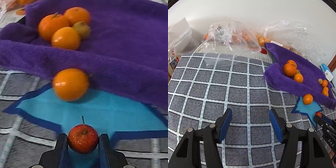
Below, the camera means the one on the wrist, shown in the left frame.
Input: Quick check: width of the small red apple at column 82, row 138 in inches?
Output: 0.9 inches
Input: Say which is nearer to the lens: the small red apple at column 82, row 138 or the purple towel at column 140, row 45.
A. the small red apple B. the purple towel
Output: A
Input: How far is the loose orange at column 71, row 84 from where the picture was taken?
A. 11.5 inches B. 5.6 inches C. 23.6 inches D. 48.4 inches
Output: B
